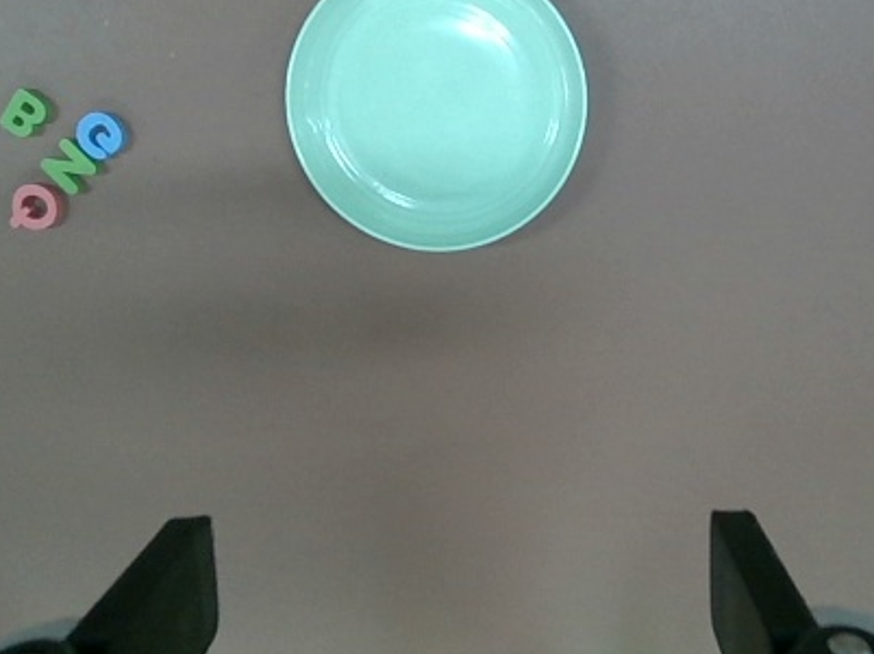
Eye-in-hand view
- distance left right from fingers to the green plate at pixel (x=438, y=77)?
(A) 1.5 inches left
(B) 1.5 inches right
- A
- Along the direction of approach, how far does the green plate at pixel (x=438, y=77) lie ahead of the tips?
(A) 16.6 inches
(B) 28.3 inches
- A
